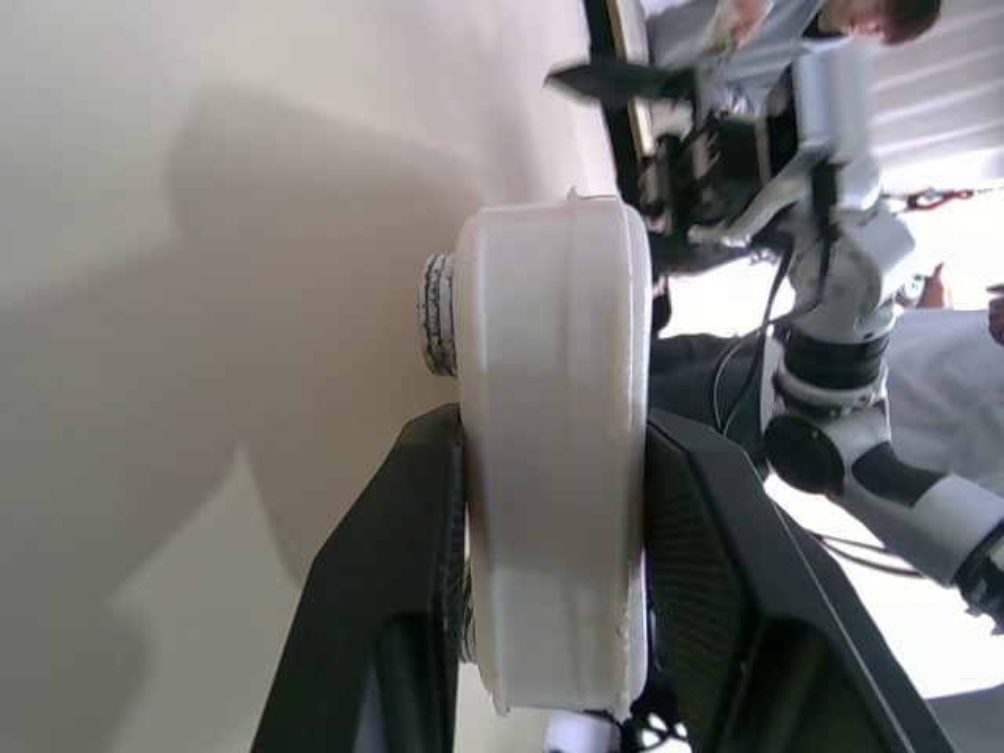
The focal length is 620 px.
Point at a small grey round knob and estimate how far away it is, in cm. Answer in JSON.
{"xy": [435, 316], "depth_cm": 9.8}
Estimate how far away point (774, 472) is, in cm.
46.4
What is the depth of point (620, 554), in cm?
8.7
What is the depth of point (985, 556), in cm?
34.6
